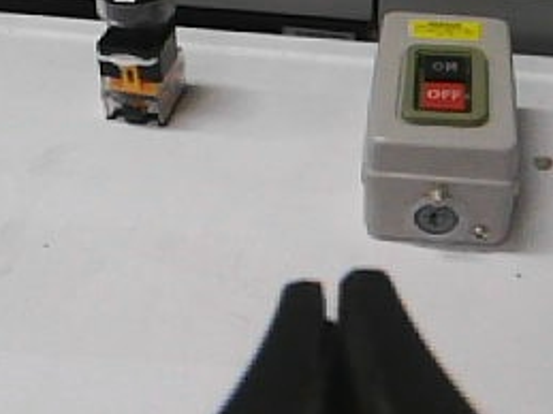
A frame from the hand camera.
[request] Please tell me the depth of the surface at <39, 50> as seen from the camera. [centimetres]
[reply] 53.4 centimetres
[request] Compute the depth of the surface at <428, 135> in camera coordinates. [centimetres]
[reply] 39.1 centimetres
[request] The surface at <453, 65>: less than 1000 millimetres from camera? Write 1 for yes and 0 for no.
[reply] 1
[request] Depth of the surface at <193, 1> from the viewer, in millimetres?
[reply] 553 millimetres
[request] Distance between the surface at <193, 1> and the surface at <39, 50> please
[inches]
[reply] 3.3 inches
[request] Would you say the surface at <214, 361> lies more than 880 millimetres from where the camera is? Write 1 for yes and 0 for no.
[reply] 0
